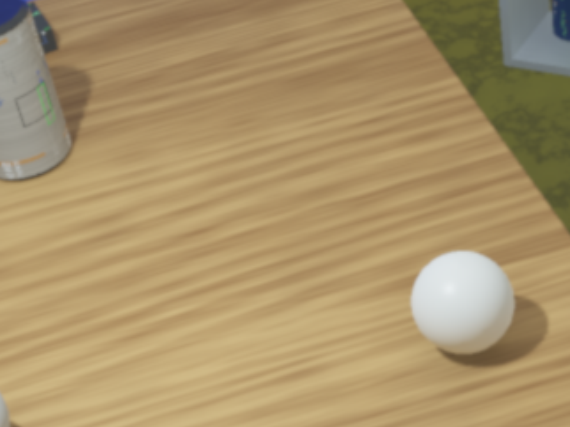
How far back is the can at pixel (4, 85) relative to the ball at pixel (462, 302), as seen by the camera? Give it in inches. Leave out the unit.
7.8
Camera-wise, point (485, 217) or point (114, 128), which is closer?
point (485, 217)
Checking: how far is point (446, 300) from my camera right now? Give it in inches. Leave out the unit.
29.4
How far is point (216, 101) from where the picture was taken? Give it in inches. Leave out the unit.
40.7
